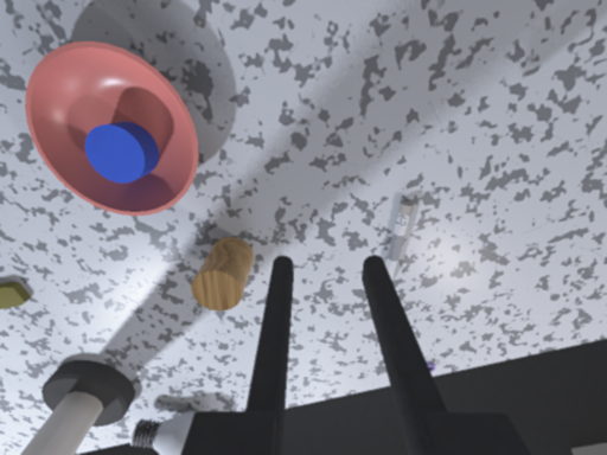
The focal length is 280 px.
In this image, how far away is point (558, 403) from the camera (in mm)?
1421

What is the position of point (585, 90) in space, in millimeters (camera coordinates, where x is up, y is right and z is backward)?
(92, 190, -189)

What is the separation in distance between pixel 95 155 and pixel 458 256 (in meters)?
0.289

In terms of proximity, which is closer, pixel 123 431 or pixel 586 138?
pixel 586 138

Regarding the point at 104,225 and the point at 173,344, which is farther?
the point at 173,344

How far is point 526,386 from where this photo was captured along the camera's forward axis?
53.85 inches

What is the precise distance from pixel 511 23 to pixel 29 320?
0.473 meters

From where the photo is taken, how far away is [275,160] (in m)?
0.211

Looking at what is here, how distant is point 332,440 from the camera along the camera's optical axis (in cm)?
157.7

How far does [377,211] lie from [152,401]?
34.5 cm

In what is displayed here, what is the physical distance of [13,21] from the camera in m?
0.175

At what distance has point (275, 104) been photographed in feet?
0.638

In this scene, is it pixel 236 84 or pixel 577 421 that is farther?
pixel 577 421

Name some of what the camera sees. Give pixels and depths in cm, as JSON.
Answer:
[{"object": "cylinder", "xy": [223, 275], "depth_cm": 19.6}, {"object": "bulb", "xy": [163, 434], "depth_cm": 31.0}, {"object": "pencil", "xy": [398, 236], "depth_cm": 22.7}, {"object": "bowl", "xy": [106, 96], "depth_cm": 18.9}]

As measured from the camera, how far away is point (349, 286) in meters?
0.261

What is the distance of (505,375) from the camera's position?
4.371 ft

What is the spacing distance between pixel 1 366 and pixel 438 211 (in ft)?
1.584

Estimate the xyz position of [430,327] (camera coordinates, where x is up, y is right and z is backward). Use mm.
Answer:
(-101, 128, -282)
